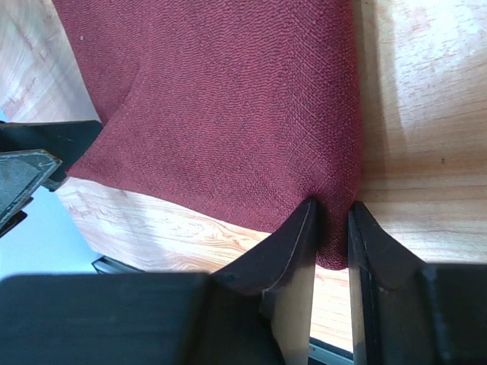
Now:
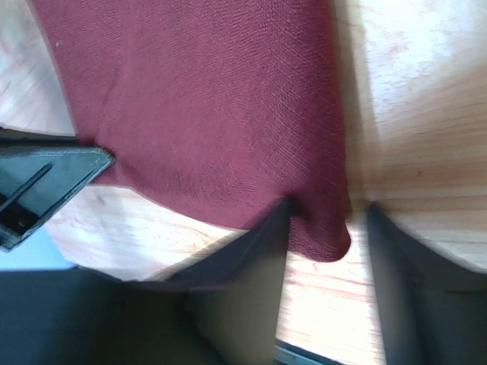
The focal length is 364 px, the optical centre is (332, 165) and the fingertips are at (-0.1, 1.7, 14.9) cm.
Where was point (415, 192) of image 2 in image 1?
[439, 180]
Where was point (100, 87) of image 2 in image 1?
[123, 81]
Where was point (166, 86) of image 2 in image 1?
[186, 77]
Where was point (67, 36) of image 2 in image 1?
[90, 30]
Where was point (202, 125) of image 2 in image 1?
[221, 121]
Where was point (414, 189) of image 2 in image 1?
[437, 178]
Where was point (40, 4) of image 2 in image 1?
out of view
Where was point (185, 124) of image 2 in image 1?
[203, 118]
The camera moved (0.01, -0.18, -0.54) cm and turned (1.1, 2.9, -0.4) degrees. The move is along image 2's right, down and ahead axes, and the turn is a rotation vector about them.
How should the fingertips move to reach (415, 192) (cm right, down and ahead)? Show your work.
Match in image 1: (439, 180)
Lens distortion: small
Corrected for the turn = (439, 180) rotated by (-1.1, -2.9, 0.4) degrees = (419, 187)
Shift in y = 187 - 192 = -5 px, too small to triangulate
Depth by eye ≈ 13.4 cm
Right of the camera = (x - centre x) * depth / focal length = (415 - 332) * 13.4 / 364 = 3.1 cm
Down from the camera = (y - centre y) * depth / focal length = (192 - 165) * 13.4 / 364 = 1.0 cm
Offset = (right, down, depth) - fingertips = (3.1, 1.0, 13.4) - (-0.1, 1.7, 14.9) = (3.2, -0.7, -1.5) cm
Between the fingers? maybe
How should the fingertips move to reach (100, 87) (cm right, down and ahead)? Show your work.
Match in image 1: (123, 81)
Lens distortion: small
Corrected for the turn = (123, 81) rotated by (-1.1, -2.9, 0.4) degrees = (99, 84)
Shift in y = 84 - 87 = -3 px, too small to triangulate
Depth by eye ≈ 21.7 cm
Right of the camera ≈ -14.0 cm
Down from the camera ≈ -4.7 cm
Offset = (right, down, depth) - fingertips = (-14.0, -4.7, 21.7) - (-0.1, 1.7, 14.9) = (-13.9, -6.4, 6.8) cm
Between the fingers? no
